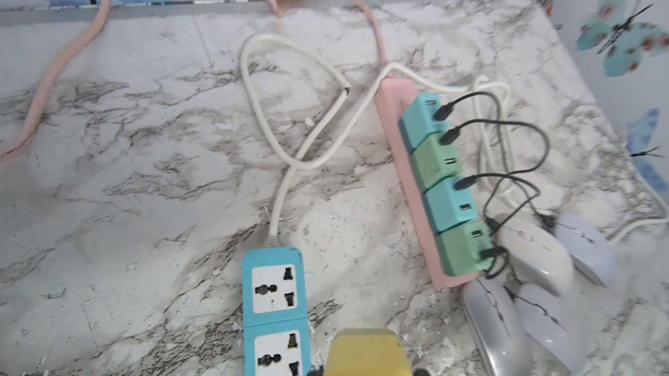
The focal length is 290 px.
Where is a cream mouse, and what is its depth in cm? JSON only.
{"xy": [533, 254], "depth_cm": 33.7}
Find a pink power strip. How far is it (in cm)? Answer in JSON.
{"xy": [393, 101], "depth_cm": 33.1}
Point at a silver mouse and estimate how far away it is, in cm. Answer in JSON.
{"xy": [497, 335], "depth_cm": 29.6}
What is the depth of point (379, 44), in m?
0.38
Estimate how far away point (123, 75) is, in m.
0.27
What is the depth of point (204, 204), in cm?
26.4
